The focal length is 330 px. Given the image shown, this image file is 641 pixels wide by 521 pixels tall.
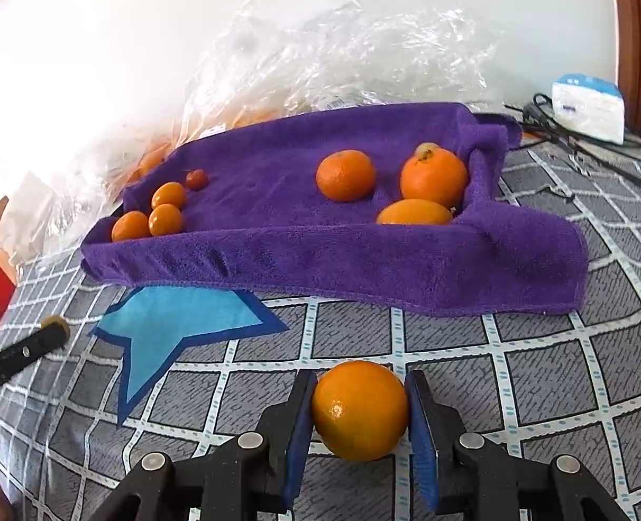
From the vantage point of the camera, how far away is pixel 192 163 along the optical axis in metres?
0.365

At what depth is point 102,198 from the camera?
323mm

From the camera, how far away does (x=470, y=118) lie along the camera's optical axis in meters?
0.233

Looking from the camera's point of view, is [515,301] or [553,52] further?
[553,52]

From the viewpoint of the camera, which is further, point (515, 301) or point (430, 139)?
point (430, 139)

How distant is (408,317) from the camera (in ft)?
0.481

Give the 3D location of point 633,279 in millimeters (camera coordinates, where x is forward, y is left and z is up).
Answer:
(105, -153, -4)

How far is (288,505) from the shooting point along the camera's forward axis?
0.061 m

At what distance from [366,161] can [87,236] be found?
263 mm

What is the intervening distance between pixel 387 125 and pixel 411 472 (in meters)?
0.286

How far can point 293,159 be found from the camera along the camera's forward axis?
0.315 metres

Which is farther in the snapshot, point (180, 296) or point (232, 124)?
point (232, 124)

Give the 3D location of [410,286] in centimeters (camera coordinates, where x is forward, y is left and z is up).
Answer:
(14.4, -4.1, -1.2)

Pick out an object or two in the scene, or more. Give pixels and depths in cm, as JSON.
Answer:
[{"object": "purple towel", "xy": [302, 248], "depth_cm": 15.9}]

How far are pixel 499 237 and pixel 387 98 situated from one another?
0.262 m

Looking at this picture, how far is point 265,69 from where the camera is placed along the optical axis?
0.393 metres

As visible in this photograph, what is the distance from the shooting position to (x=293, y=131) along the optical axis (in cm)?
33.0

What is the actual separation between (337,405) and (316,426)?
0.014 meters
